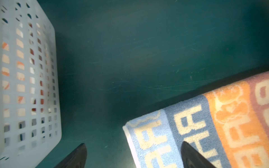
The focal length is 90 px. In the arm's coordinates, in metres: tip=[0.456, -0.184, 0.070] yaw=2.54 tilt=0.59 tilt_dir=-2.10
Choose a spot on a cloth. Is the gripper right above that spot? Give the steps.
Cloth: at (203, 130)
Where the gripper would land: (133, 128)
Gap right in the image: about 0.101 m
Gap up in the image: about -0.004 m
Image right, in the arm's axes = (cos(yaw), sin(yaw)) = (cos(2.54), sin(2.54)) = (-0.824, 0.566)
Image up, in the arm's axes = (-sin(yaw), cos(yaw)) = (-0.566, -0.824)
Move = gap right * image right + gap up * image up = 0.101 * (-0.824, 0.566) + (-0.004) * (-0.566, -0.824) = (-0.081, 0.060) m
New position = tip + move = (0.456, -0.184) + (-0.081, 0.060) = (0.375, -0.124) m
Length of the move = sqrt((-0.081)^2 + 0.060^2) = 0.101 m
Lined up (within 0.02 m)? 0.101 >= 0.02, so no
